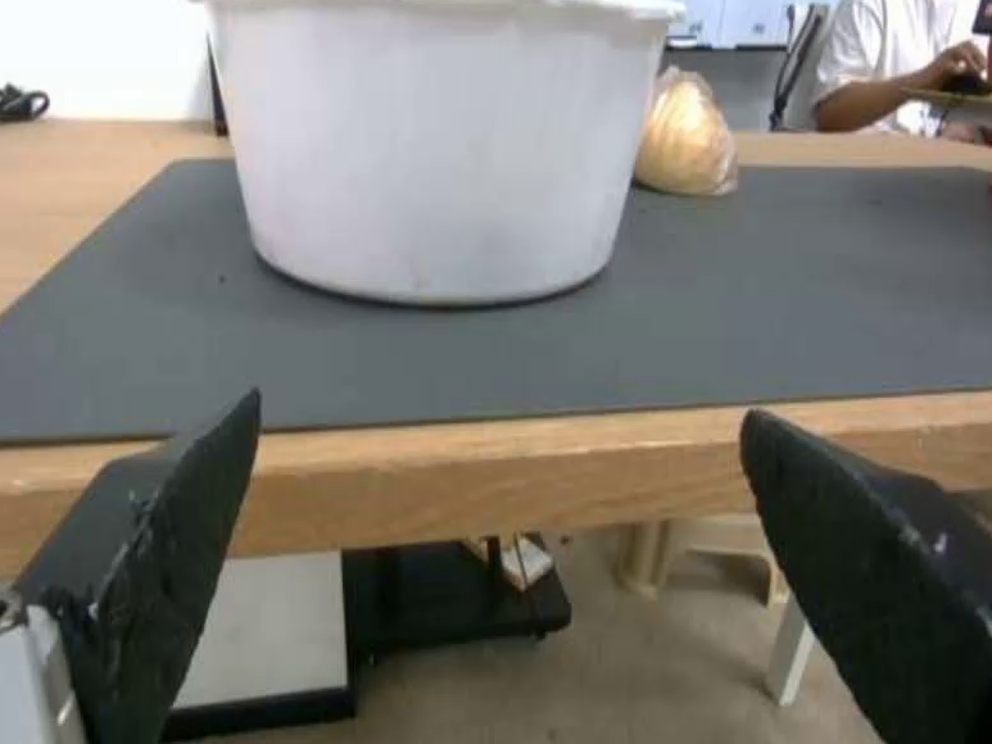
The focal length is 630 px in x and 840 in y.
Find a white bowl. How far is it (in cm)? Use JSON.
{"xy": [435, 131], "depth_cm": 24.2}
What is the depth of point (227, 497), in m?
0.114
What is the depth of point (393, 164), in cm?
24.7
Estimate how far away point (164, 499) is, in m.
0.093
